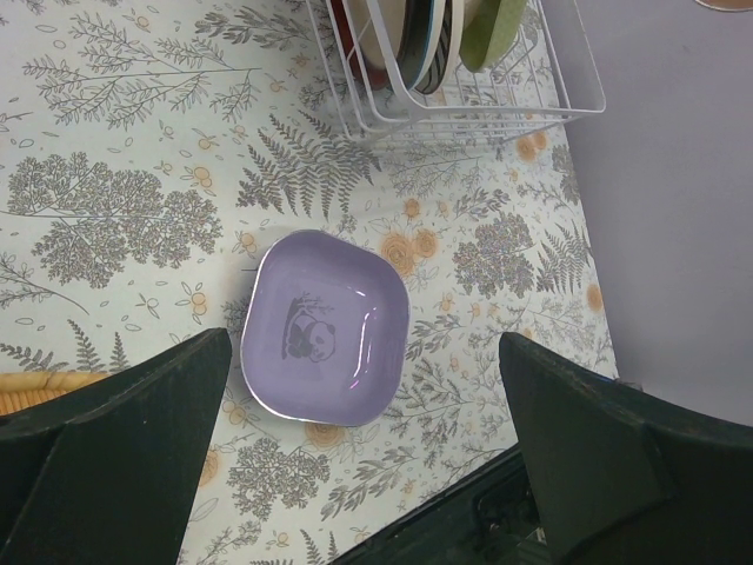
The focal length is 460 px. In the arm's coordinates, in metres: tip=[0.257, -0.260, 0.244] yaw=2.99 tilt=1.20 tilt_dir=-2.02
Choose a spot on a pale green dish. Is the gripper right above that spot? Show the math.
Pale green dish: pixel (490, 34)
Where the gripper would land: (170, 366)
Error right in the picture ≈ 0.179 m
Error up in the picture ≈ 0.265 m
Picture right, in the arm's axes = (cos(yaw), sin(yaw)) = (cos(2.99), sin(2.99)) = (-0.989, 0.151)
Picture up, in the arm's axes = (-sin(yaw), cos(yaw)) = (-0.151, -0.989)
Move = error right × picture right + error up × picture up = 0.179 × (-0.989, 0.151) + 0.265 × (-0.151, -0.989) = (-0.217, -0.235) m
Goal = tip + move = (0.257, -0.260) + (-0.217, -0.235) = (0.040, -0.495) m
Distance to move = √((-0.217)² + (-0.235)²) = 0.320 m
Lined up (within 0.02 m)? 0.320 ≥ 0.02, so no
